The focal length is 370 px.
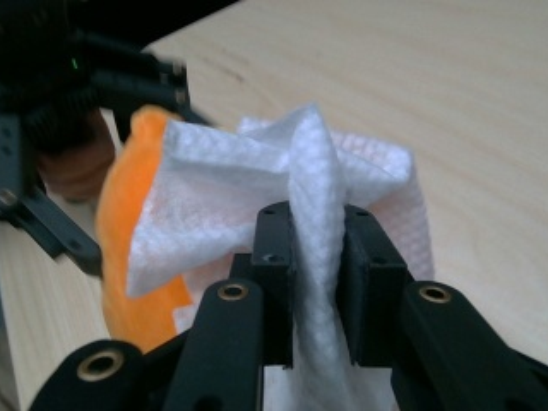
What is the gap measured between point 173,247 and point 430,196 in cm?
18.9

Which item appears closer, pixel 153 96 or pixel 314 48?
pixel 153 96

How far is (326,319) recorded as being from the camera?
0.270 ft

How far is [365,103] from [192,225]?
0.25 meters

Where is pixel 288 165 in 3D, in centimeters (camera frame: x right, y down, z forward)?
(0.4, -1.1, 9.7)

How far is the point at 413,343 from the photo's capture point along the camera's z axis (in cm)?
6.0

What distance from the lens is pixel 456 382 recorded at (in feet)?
0.15

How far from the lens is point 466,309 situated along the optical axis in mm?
62

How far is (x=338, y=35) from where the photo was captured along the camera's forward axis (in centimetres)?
41.0

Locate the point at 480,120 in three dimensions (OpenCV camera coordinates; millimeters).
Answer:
(153, -63, 273)

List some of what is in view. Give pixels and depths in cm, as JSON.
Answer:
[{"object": "wipe", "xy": [254, 187], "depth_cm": 10.1}, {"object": "orange plush", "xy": [117, 214], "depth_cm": 11.1}]

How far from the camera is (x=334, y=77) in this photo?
1.152 feet

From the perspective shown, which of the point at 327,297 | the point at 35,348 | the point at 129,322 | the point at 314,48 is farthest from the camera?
the point at 314,48

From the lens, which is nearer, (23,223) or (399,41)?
(23,223)

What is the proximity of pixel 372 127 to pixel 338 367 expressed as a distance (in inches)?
9.46

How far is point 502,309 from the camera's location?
0.18 metres

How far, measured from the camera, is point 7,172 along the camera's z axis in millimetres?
149

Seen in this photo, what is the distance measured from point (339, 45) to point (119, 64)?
0.867 ft
